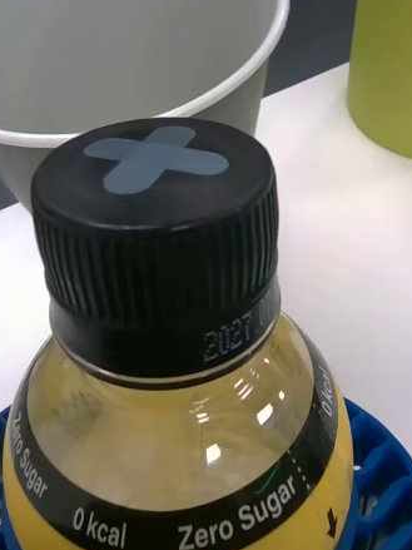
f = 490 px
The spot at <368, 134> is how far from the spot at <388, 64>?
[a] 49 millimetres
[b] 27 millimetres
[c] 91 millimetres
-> [c] 91 millimetres
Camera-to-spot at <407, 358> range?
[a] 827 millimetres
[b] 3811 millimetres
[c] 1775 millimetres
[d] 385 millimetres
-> [d] 385 millimetres
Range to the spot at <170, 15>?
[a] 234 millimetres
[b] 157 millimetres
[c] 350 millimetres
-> [c] 350 millimetres
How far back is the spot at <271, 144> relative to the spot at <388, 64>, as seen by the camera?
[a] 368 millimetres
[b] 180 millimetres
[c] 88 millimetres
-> [c] 88 millimetres
